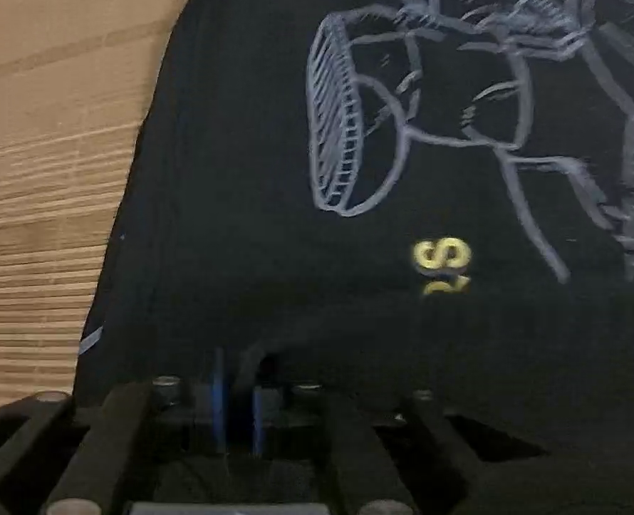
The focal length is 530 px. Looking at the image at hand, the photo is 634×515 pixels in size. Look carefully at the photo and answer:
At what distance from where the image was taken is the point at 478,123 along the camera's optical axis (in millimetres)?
211

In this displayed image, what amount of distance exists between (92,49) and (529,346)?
0.894 ft

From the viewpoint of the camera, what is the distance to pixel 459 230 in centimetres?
19.3

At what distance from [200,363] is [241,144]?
9.6cm

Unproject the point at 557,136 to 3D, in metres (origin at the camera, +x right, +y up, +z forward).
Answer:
(0.103, 0.048, 0.203)

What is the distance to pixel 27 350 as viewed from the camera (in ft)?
0.648

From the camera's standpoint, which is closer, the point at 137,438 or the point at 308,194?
the point at 137,438

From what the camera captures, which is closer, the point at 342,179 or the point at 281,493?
the point at 281,493

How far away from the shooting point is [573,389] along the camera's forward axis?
0.162 m

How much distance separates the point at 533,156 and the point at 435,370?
95 millimetres

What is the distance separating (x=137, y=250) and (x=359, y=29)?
149 millimetres

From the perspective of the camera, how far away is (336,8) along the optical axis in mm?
252

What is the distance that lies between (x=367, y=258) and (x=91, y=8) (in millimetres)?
246

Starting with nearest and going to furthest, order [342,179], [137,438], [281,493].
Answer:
[137,438]
[281,493]
[342,179]

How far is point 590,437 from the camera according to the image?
0.154 m

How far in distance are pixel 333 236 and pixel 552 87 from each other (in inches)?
4.77

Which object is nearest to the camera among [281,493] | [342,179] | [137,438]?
[137,438]

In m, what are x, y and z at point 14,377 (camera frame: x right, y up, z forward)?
(-0.125, -0.053, 0.193)

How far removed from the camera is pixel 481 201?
19.6 centimetres

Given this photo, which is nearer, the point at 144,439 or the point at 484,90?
the point at 144,439

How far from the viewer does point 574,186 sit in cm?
19.3

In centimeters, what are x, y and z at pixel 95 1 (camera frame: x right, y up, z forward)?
(-14.0, 16.6, 29.4)

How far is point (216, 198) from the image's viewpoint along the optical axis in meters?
0.214
